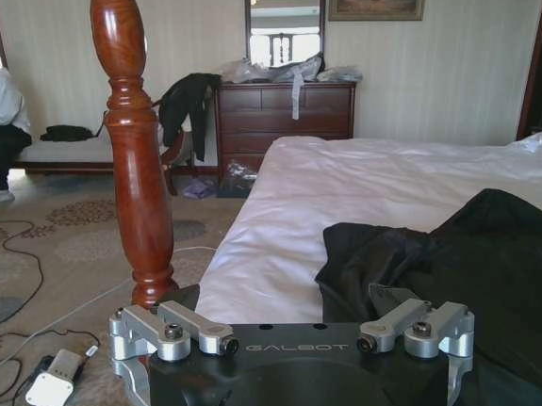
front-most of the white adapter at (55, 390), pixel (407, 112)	white adapter at (55, 390)
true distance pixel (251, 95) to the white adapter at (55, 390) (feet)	8.3
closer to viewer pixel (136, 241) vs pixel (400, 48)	pixel (136, 241)
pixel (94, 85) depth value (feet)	11.8
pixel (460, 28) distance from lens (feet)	10.7
